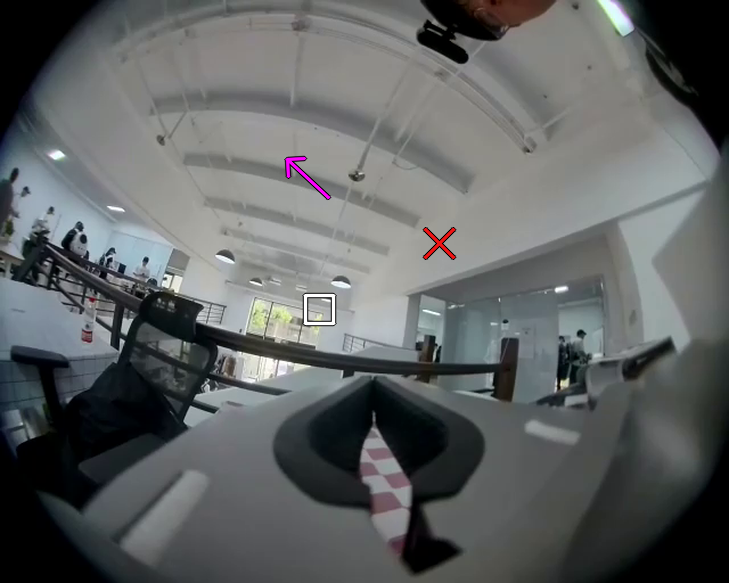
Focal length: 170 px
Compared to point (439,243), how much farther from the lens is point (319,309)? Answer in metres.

2.73 meters.

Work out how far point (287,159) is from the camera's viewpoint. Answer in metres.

2.50 meters.

